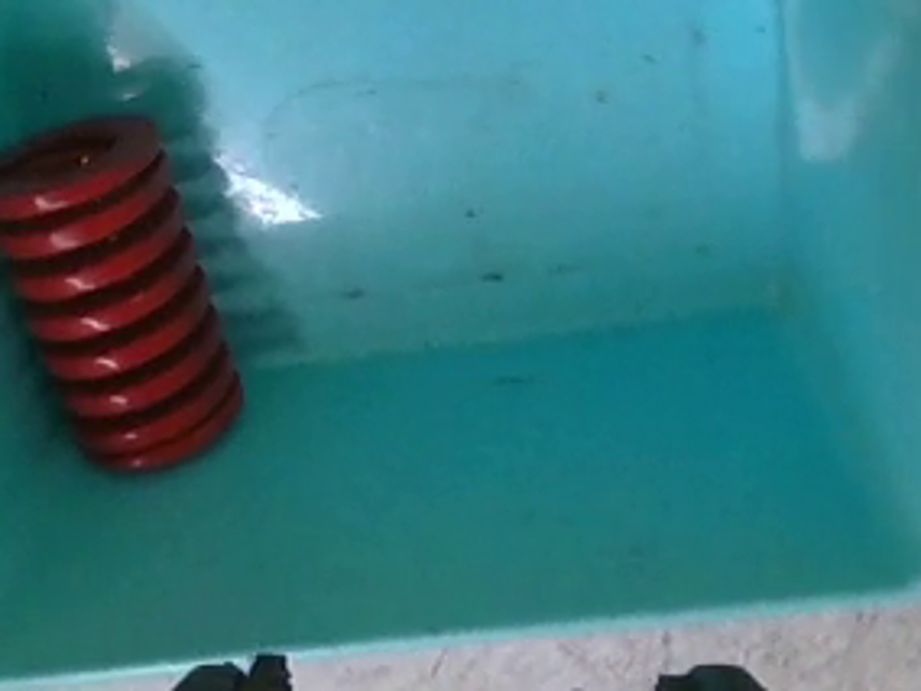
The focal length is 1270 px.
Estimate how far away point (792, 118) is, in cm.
20.6
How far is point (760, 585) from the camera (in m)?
0.172
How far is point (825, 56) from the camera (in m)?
0.182
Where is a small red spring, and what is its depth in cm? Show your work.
Pixel: (82, 209)
Opposite edges: (55, 130), (167, 466)
Apparent size = √((167 - 55)² + (466 - 130)²) = 354 px
Physical size ≈ 5.7 cm
Distance from the camera = focal length · physical size / apparent size = 1270 · 5.7 / 354 = 20.4 cm
